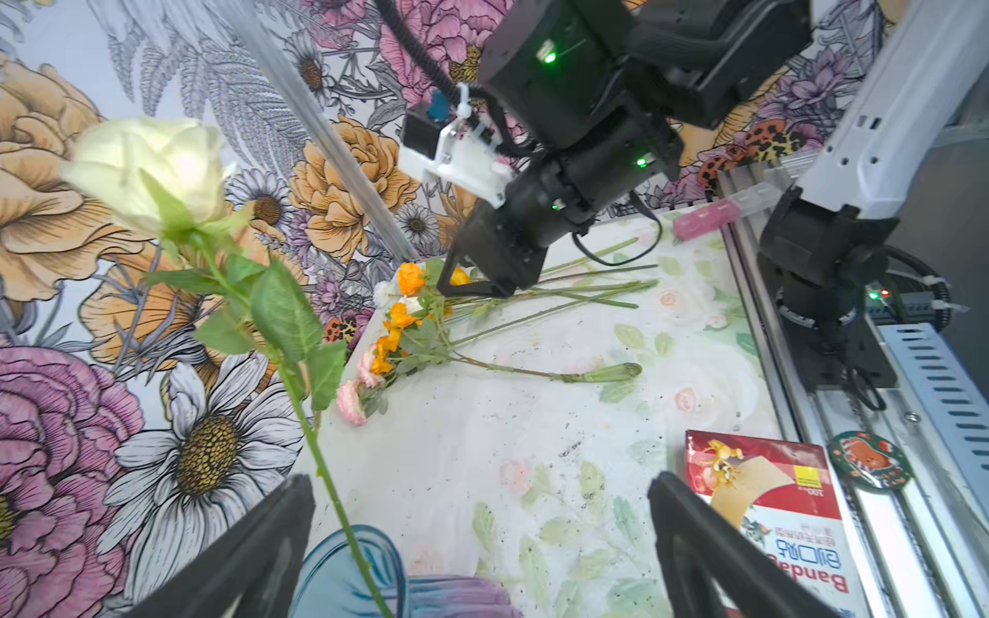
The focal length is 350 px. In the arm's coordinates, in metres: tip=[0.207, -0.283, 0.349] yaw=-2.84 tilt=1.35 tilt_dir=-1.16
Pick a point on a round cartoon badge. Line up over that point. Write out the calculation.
Round cartoon badge: at (867, 458)
Spot straight below the gripper: below the picture
Offset right in the picture ~ 0.225 m
Offset up in the picture ~ 0.105 m
Picture right, in the arm's axes = (cos(yaw), sin(yaw)) = (cos(-2.84), sin(-2.84)) = (-0.955, -0.297)
Picture up, in the arm's axes = (-sin(yaw), cos(yaw)) = (0.297, -0.955)
Move = offset right * picture right + offset up * picture up = 0.225 * (-0.955, -0.297) + 0.105 * (0.297, -0.955) = (-0.184, -0.167) m
Target = tip + move = (0.207, -0.283) + (-0.184, -0.167) = (0.023, -0.450) m
Distance to move = sqrt((-0.184)**2 + (-0.167)**2) = 0.248 m
Lined up to begin with (within 0.02 m)? 0.248 >= 0.02, so no
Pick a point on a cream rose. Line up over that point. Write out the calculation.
Cream rose: at (173, 151)
Spot straight below the gripper: below the picture
Offset right in the picture ~ -0.132 m
Offset up in the picture ~ 0.152 m
Picture right, in the arm's axes = (cos(yaw), sin(yaw)) = (cos(-2.84), sin(-2.84)) = (-0.955, -0.297)
Picture up, in the arm's axes = (-sin(yaw), cos(yaw)) = (0.297, -0.955)
Move = offset right * picture right + offset up * picture up = -0.132 * (-0.955, -0.297) + 0.152 * (0.297, -0.955) = (0.171, -0.106) m
Target = tip + move = (0.207, -0.283) + (0.171, -0.106) = (0.378, -0.389) m
Distance to move = sqrt(0.171**2 + (-0.106)**2) = 0.201 m
Lined up to begin with (within 0.02 m)? 0.201 >= 0.02, so no
